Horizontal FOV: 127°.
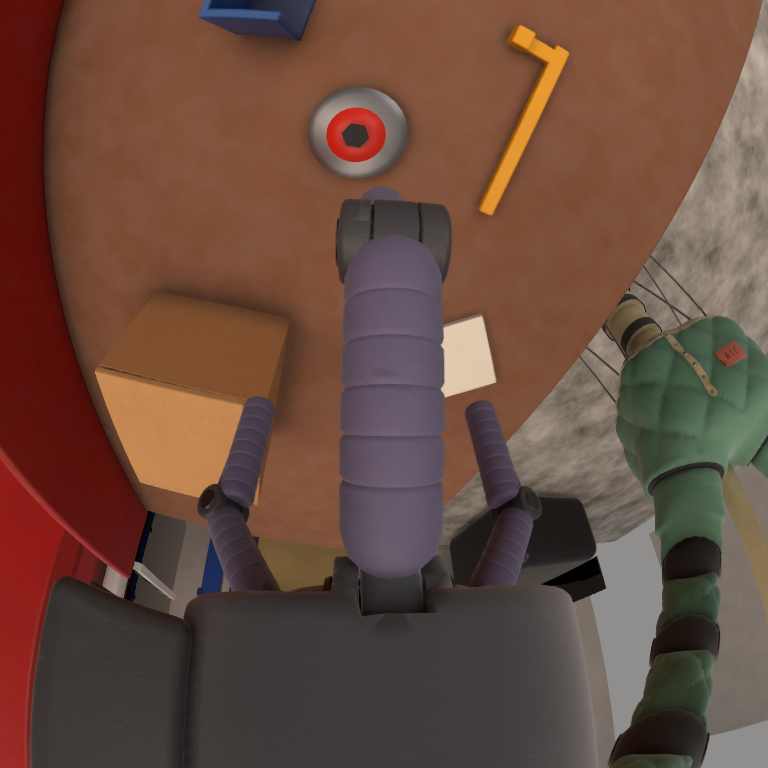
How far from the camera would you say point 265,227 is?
1.044 ft

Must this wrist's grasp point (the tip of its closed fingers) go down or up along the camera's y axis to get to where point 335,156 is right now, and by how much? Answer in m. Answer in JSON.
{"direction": "up", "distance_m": 0.195}

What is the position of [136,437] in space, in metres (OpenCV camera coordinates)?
(-0.279, 0.060, 0.318)

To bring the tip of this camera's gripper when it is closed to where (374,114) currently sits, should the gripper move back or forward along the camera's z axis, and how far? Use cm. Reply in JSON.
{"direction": "forward", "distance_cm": 8.3}

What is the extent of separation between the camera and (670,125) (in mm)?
214

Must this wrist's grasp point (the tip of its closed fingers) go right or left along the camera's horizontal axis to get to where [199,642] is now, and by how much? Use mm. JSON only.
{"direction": "left", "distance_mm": 22}

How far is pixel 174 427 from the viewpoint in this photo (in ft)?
1.006

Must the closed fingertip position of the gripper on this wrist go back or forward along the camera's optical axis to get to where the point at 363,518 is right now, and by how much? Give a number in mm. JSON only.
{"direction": "back", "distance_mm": 92}

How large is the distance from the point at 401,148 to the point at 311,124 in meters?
0.084

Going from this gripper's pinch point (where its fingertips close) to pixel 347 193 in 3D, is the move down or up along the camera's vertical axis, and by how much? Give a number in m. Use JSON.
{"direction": "up", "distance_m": 0.175}

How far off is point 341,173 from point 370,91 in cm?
8.4

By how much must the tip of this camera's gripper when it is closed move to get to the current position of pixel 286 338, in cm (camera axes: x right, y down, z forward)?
(-11.1, -4.4, 26.4)

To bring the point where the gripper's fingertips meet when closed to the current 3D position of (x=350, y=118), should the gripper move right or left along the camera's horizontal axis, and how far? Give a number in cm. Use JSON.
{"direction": "left", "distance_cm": 2.2}

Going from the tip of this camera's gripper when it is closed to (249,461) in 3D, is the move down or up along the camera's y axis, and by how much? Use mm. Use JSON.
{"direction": "down", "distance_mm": 39}

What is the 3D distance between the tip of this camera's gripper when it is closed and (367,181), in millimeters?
245

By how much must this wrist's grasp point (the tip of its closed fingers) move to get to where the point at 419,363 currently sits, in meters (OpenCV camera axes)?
(0.008, 0.008, -0.090)

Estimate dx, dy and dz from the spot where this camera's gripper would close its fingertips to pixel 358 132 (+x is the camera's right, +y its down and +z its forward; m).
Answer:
(-0.015, -0.181, 0.084)

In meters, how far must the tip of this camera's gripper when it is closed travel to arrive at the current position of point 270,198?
0.264

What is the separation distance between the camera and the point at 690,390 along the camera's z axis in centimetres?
44.0

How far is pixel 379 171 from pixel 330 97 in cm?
8.5
